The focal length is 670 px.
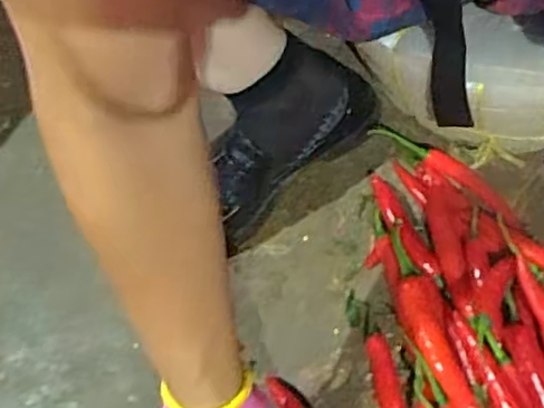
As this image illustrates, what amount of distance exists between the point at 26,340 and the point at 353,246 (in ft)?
0.978

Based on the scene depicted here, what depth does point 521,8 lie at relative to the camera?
0.469 m

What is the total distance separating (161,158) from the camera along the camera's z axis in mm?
346

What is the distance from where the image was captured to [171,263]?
0.361 meters

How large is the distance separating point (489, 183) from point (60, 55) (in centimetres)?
39.8

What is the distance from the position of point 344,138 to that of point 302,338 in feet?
0.607

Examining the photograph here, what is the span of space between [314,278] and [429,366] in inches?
5.14

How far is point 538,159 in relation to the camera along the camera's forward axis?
1.905 feet

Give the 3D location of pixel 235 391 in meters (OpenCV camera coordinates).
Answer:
(-0.019, 0.111, 0.430)

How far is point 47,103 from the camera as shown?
319mm

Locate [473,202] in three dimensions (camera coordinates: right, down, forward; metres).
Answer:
(0.177, -0.001, 0.572)

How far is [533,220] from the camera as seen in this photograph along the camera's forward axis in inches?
22.44

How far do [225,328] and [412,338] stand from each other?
176mm

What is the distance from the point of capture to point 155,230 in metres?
0.350

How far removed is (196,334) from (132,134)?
0.126 m

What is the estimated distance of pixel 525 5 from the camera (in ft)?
1.515

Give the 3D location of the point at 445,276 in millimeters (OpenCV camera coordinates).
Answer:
(146, 61, 557)

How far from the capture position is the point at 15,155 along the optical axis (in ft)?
2.382
